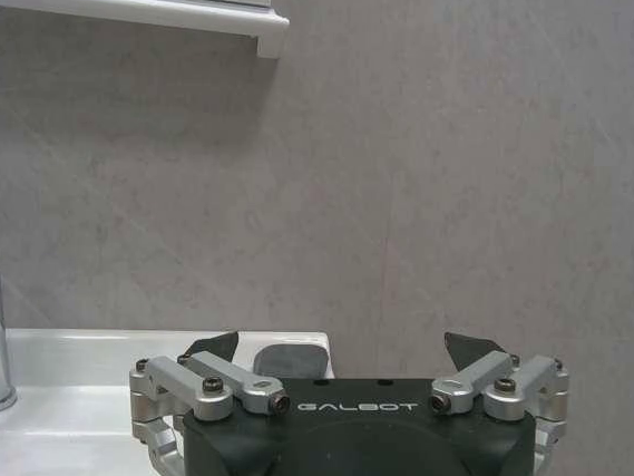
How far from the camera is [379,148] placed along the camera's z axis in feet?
1.906

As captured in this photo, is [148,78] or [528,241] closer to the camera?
[148,78]

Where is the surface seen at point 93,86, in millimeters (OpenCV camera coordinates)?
(-269, -182, 520)

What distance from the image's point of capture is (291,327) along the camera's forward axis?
609 mm

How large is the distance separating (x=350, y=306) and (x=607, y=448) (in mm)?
520

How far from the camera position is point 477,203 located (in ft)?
1.997

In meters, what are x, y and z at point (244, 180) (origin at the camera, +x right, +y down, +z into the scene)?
(-0.095, -0.076, 0.567)

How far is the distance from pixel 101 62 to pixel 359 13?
0.320 m

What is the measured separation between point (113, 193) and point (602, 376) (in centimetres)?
77.9

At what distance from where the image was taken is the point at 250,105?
552mm

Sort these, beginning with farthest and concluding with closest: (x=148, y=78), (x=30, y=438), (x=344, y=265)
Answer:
(x=344, y=265), (x=148, y=78), (x=30, y=438)

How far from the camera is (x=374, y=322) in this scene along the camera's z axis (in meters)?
0.624

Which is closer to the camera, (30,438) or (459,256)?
(30,438)

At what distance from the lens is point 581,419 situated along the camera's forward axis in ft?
2.282

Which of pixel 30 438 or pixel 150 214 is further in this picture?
pixel 150 214

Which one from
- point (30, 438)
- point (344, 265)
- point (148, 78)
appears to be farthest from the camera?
point (344, 265)

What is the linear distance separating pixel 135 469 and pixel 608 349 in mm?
693

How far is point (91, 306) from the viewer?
22.07 inches

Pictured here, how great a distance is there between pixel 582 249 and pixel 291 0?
53.8 cm

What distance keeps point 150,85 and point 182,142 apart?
7.6 cm

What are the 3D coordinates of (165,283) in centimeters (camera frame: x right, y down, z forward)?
(-20.0, 6.0, 57.3)

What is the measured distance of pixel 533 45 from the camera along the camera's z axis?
0.576m

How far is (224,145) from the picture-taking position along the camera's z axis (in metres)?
0.557
